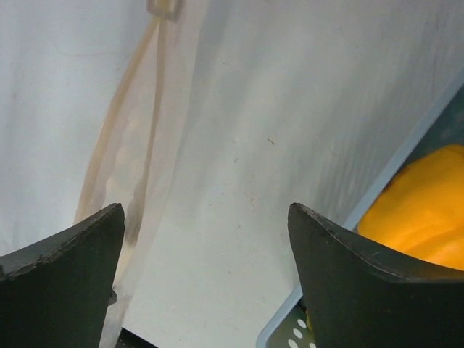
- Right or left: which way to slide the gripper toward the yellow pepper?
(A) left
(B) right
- (B) right
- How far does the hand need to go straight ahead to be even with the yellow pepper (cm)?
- 0.9 cm.
